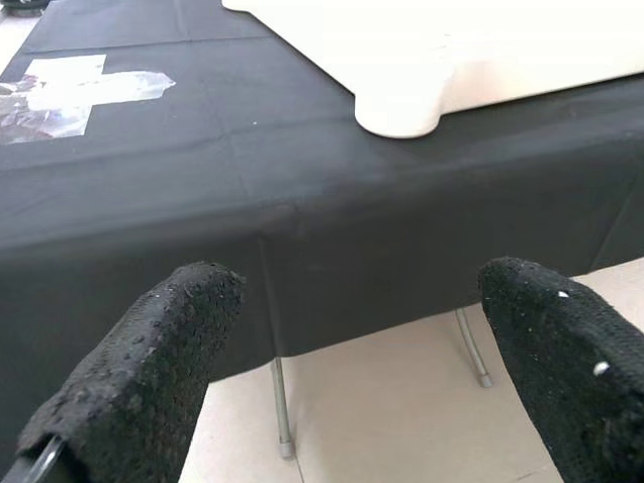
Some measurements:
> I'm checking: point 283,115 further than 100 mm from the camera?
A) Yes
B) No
A) Yes
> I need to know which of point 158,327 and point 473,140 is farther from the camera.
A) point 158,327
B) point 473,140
B) point 473,140
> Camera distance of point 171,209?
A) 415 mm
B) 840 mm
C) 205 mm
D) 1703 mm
C) 205 mm
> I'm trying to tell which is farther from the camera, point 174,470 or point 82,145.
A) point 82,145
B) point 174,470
A) point 82,145
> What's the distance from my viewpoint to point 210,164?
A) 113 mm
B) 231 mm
B) 231 mm
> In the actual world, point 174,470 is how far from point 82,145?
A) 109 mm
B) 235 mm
B) 235 mm
